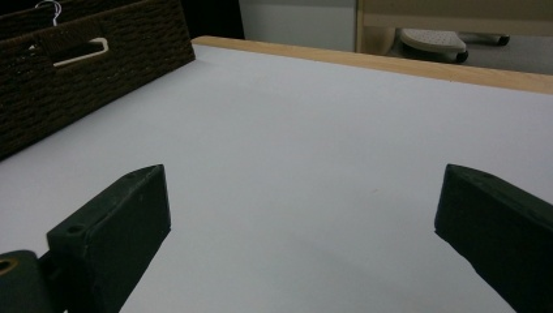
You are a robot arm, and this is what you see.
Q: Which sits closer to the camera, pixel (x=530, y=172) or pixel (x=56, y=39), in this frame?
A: pixel (x=530, y=172)
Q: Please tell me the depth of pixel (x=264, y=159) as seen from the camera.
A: around 29.8 cm
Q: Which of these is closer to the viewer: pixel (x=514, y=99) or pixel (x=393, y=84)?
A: pixel (x=514, y=99)
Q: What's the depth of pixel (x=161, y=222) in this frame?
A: around 8.8 cm
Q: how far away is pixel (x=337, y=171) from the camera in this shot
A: around 27.0 cm
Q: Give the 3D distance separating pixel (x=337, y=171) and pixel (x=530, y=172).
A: around 16.0 cm
